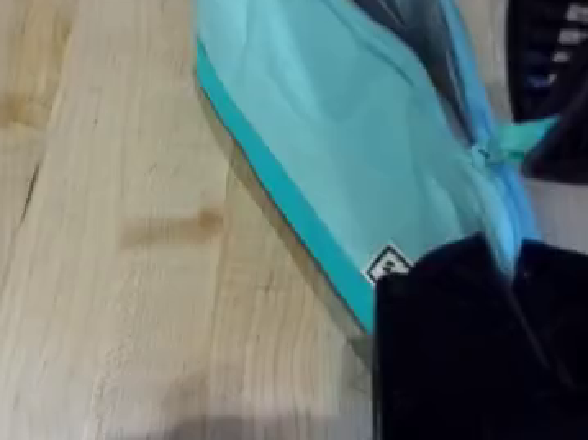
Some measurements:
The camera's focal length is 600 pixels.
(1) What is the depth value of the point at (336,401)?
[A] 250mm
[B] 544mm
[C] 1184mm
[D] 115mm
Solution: [A]
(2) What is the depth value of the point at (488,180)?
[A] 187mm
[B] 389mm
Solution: [A]
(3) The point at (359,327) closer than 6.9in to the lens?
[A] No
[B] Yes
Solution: [A]
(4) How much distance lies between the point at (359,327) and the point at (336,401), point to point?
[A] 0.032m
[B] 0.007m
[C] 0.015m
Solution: [A]
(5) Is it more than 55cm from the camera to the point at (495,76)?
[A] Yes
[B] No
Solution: [B]
